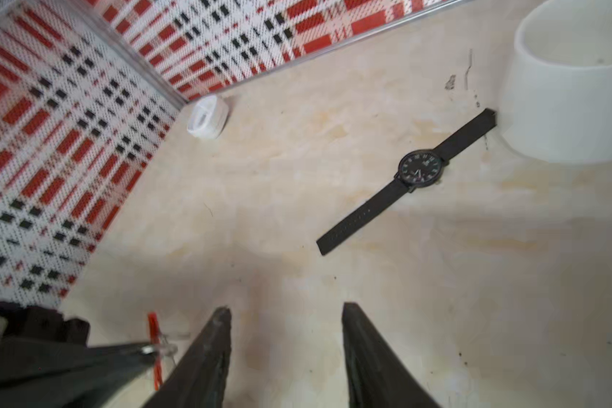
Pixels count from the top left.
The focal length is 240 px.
Query: How far do the fingertips need to slide left or right to match up with the white mug at column 570, row 98?
(a) right: 180 mm
(b) left: 180 mm
Result: (a)
Query: Does the black wristwatch at column 420, row 169 lie closer than 100 mm to the tips of the claw?
(a) No
(b) Yes
Result: (a)
Query: Is the white mug at column 570, row 98 still farther away than 60 mm along the line the tool tip is pointing?
(a) Yes
(b) No
Result: (a)
Query: In the wrist camera, up or down from the end effector centerline, how far is the white mug at column 570, row 98?
(a) up: 65 mm
(b) down: 65 mm
Result: (a)
